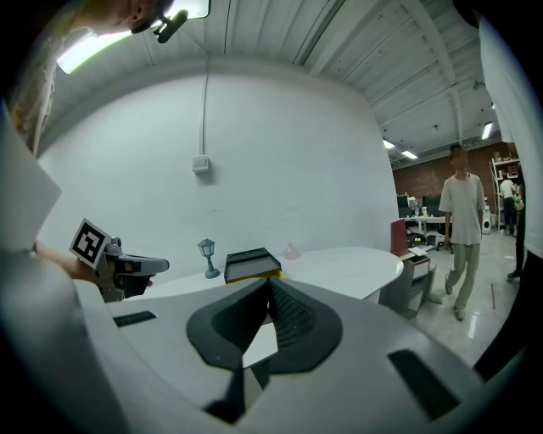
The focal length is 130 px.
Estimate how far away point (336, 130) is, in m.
0.94
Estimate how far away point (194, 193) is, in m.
0.63
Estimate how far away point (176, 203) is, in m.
0.60
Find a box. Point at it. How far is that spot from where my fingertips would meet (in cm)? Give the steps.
Where the fingertips would meet: at (264, 274), depth ≈ 10.7 cm
Box: at (250, 264), depth ≈ 51.4 cm
Forward = object depth - fingertip depth = 51.4 - 10.7 = 40.7 cm
Right of the fingertips ≈ -8.4 cm
Down from the fingertips ≈ 16.1 cm
Straight-line distance = sqrt(forward^2 + right^2 + down^2) = sqrt(40.7^2 + (-8.4)^2 + 16.1^2) = 44.6 cm
